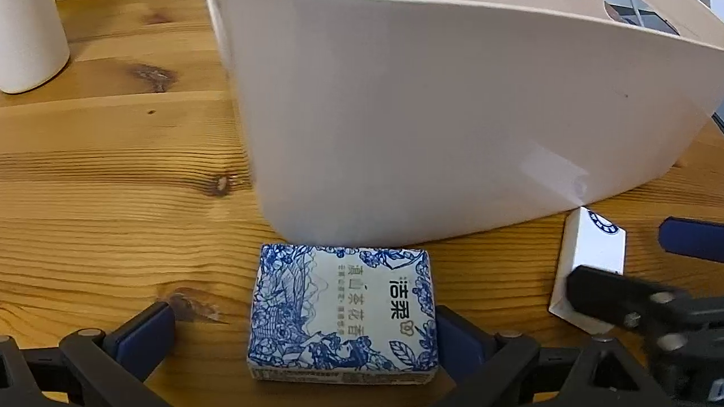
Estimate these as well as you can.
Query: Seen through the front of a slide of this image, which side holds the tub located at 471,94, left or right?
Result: Right.
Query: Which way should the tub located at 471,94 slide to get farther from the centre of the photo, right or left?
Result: Right.
